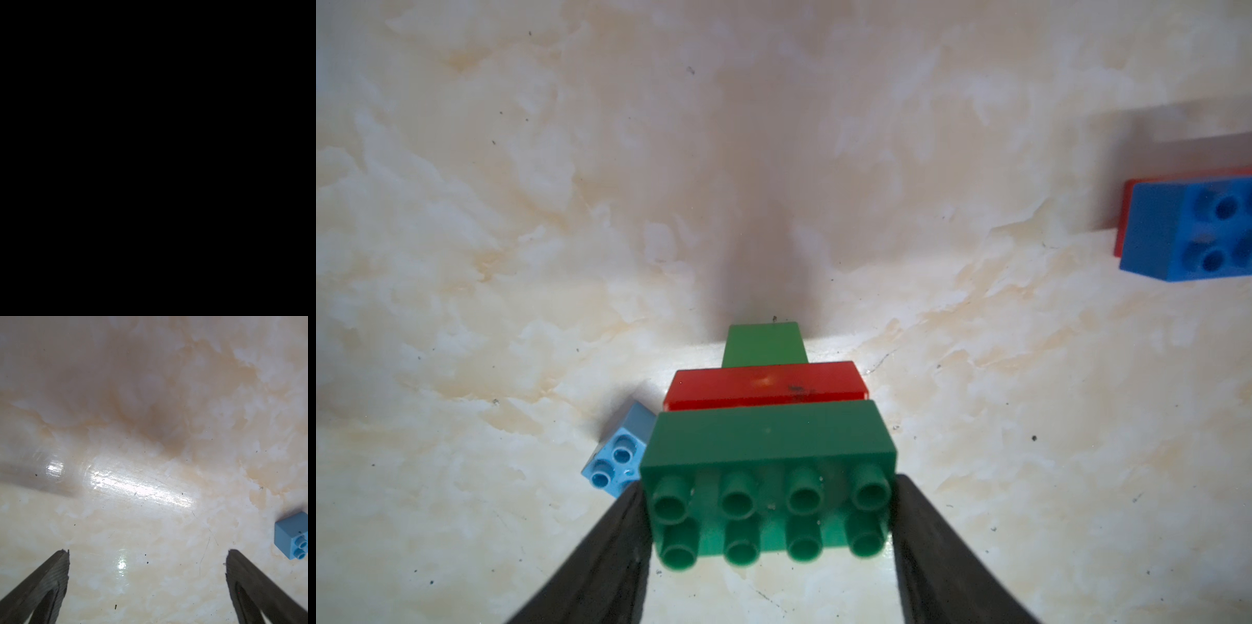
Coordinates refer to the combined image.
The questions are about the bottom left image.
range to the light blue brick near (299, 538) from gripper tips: 0.156 m
